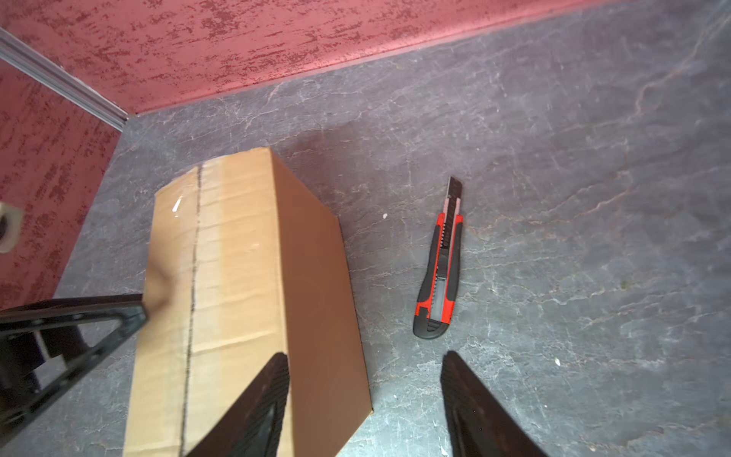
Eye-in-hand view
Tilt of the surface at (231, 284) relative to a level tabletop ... 9 deg
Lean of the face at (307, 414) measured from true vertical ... 0 deg
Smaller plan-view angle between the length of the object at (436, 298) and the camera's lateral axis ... 72 deg
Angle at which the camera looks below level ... 65 deg
